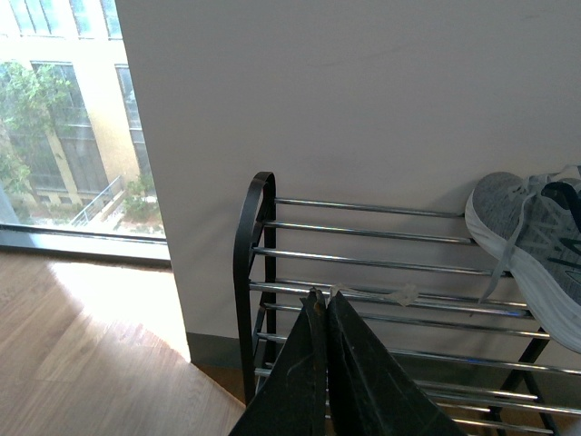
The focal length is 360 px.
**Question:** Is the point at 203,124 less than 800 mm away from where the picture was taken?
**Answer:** Yep.

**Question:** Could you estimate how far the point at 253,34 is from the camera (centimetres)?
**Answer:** 42.6 cm.

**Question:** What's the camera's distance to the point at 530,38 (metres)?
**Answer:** 0.391 m.

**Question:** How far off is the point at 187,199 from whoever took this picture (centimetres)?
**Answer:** 56.8 cm.

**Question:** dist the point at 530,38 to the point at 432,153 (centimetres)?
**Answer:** 15.8 cm.

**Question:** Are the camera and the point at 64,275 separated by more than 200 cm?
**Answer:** Nope.

